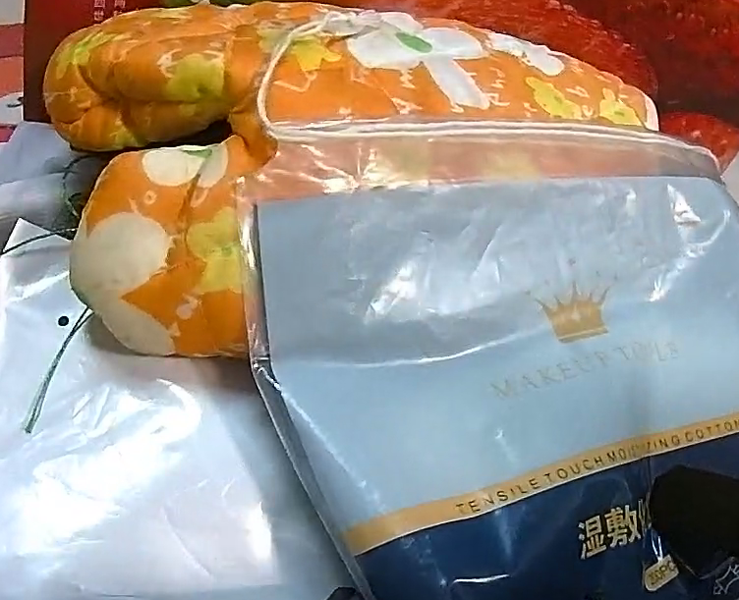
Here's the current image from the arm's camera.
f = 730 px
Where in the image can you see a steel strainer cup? No steel strainer cup in view, so I can't say.
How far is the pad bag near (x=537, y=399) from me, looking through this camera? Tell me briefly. 14.5 centimeters, roughly.
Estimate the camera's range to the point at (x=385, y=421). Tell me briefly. About 13.9 centimeters from the camera.
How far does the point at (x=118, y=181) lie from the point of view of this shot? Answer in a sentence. Its depth is about 16.2 centimeters.
